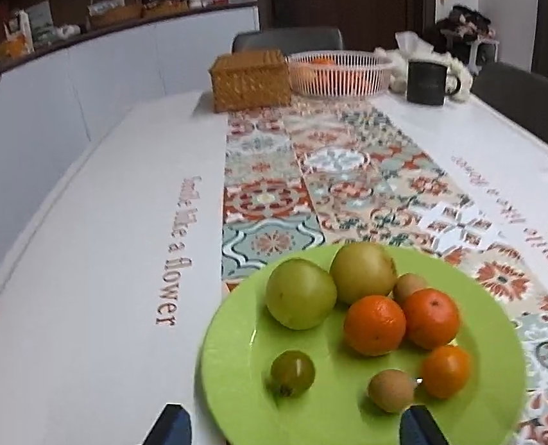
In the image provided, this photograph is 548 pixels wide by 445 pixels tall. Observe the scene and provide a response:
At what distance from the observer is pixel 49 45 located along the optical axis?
145.7 cm

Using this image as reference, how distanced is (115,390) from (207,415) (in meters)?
0.07

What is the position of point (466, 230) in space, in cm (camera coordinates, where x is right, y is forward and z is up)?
(19.6, 37.4, -0.1)

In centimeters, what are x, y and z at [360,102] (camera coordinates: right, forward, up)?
(17.6, 79.2, 25.8)

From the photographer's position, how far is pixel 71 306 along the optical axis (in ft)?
1.07

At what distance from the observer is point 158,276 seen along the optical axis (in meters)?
0.35

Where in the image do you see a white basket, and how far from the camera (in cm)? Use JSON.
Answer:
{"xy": [340, 72], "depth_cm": 77.4}

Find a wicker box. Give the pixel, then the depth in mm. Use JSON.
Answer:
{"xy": [250, 81], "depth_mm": 750}

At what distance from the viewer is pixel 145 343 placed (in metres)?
0.28

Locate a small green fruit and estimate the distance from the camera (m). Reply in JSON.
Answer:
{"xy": [292, 372], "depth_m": 0.218}

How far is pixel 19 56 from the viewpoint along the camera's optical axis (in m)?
1.26

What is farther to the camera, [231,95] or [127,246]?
[231,95]

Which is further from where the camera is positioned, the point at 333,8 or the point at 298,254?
the point at 333,8

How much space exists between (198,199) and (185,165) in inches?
4.72

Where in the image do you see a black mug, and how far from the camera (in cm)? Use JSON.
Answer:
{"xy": [427, 81], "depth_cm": 74.5}

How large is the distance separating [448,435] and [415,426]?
0.12 metres

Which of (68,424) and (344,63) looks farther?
(344,63)

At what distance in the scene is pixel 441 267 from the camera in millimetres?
294

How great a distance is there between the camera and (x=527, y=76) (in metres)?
0.71

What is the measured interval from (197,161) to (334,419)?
442 mm

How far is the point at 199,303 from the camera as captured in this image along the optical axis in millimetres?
312
